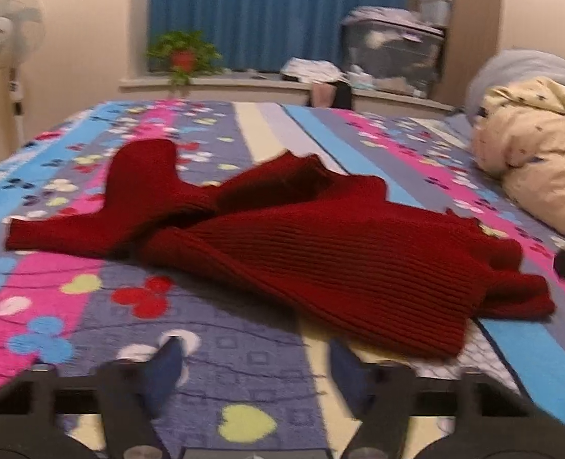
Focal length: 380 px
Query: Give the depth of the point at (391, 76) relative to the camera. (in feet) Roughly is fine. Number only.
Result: 7
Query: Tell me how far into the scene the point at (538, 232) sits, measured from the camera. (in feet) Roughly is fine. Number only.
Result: 2
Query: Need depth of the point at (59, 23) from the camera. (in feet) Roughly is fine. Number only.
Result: 5
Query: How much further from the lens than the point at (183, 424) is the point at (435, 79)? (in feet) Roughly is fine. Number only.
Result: 6
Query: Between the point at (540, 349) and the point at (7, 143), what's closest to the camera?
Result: point at (540, 349)
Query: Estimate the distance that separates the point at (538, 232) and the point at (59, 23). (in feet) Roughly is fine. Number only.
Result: 7
